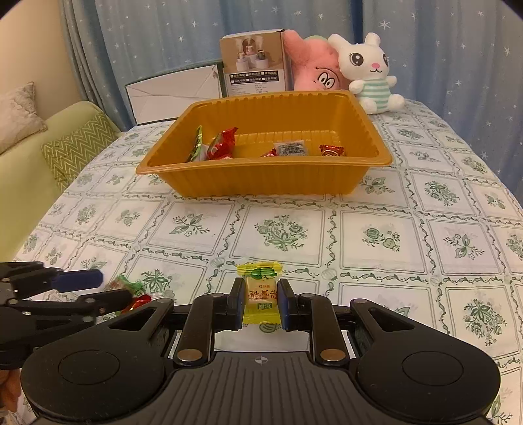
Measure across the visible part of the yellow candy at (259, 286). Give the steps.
Real size ≈ 3.9 cm
Edges: (259, 262), (259, 325)
Apparent size = 325 - 262 = 63 px
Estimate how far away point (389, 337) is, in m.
0.060
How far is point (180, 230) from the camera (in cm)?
26.0
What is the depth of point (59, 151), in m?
0.842
